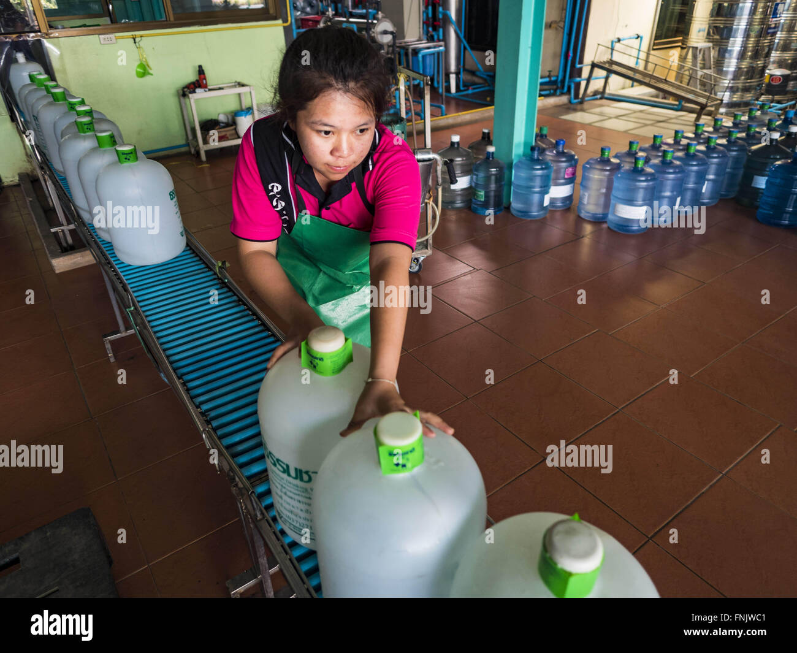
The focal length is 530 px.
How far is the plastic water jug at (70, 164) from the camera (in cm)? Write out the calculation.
Edge pixels: (85, 115), (85, 222)
Real size ≈ 38.1 cm
Apparent size = 222 - 115 = 107 px
Depth = focal length * real size / apparent size = 530 * 38.1 / 107 = 188.7 cm
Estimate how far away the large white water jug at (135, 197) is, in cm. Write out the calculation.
Edge pixels: (121, 144), (150, 265)
Real size ≈ 37.0 cm
Apparent size = sqrt((150 - 121)^2 + (265 - 144)^2) = 124 px
Depth = focal length * real size / apparent size = 530 * 37.0 / 124 = 158.1 cm
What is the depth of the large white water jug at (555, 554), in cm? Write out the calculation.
Edge pixels: (449, 593), (659, 593)
Real size ≈ 19.7 cm
Apparent size = 659 - 449 = 210 px
Depth = focal length * real size / apparent size = 530 * 19.7 / 210 = 49.7 cm
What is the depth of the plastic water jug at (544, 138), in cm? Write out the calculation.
Edge pixels: (545, 125), (545, 150)
Real size ≈ 19.6 cm
Apparent size = 150 - 125 = 25 px
Depth = focal length * real size / apparent size = 530 * 19.6 / 25 = 415.5 cm
